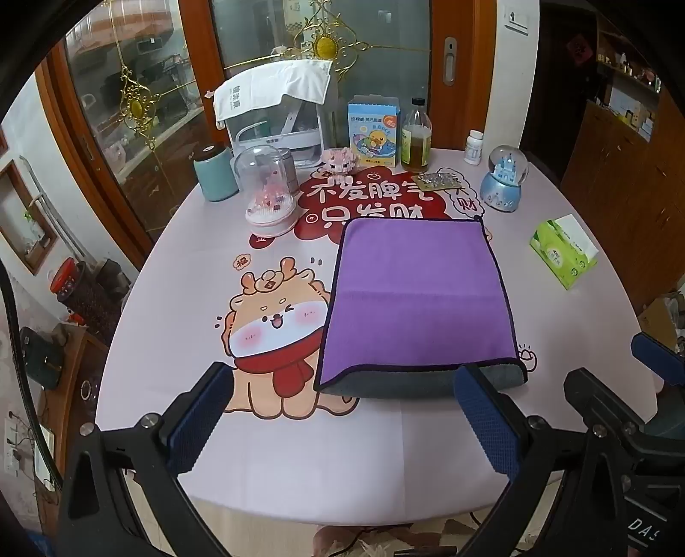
### Checking: how far is the teal canister located at [214, 172] from my camera right now in meters? Leave out the unit.
0.539

### Check which of the pink table located at [300, 463] and the pill bottle located at [473, 148] is farther from the camera.
pill bottle

### Can you tell how far the purple towel located at [415, 296] is from the camera in meters? Leave out the unit.
0.393

### Between the duck located at [372, 133] and the spot at pixel [258, 258], which is at greater depth?
duck located at [372, 133]

### Estimate, in the real 3D scene, the distance from the duck located at [372, 133] to the pink table located at [300, 463]. Use meters. Leave out the unit.
0.682

### Of the two, the snow globe located at [502, 178] and the green tissue pack located at [564, 250], which one is farther back?
snow globe

### I'd like to know which is nearer the camera: the spot at pixel [306, 516] or the oil bottle located at [415, 136].
spot at pixel [306, 516]

